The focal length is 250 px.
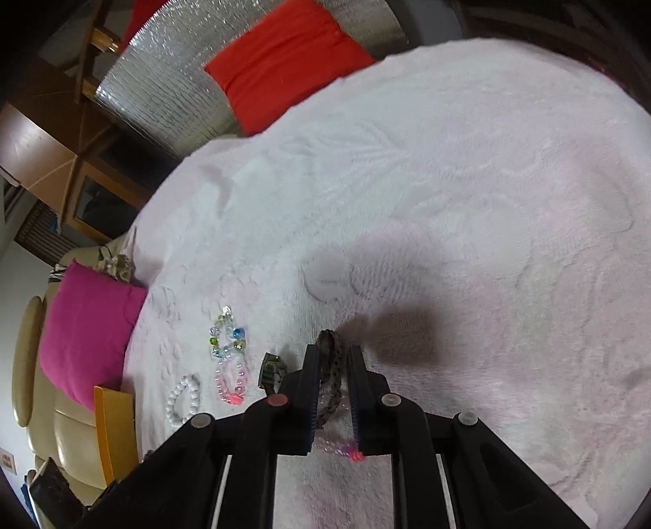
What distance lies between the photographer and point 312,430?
0.237 feet

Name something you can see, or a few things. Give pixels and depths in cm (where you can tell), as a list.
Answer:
- buckle (272, 371): 16.1 cm
- braided brown band (331, 366)

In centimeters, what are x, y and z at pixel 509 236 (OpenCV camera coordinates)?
(10.3, -2.9, 11.5)

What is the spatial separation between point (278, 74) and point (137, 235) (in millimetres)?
571

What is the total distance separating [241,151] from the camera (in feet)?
1.43

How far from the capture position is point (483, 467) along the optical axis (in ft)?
0.15

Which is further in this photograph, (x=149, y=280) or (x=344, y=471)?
(x=149, y=280)

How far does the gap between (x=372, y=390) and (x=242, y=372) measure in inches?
5.45

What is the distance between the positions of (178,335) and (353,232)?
0.27 m

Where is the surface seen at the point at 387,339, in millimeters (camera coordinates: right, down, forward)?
(32, 29, 134)

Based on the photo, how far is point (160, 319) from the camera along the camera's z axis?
33.4 cm

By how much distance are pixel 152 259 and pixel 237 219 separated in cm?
41.2

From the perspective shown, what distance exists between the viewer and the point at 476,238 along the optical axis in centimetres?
12.5

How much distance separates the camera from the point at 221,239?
306mm

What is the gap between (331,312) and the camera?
0.528 feet

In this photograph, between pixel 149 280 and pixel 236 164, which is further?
pixel 149 280

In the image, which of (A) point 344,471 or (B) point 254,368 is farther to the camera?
(B) point 254,368

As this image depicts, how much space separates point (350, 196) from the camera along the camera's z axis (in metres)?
0.19
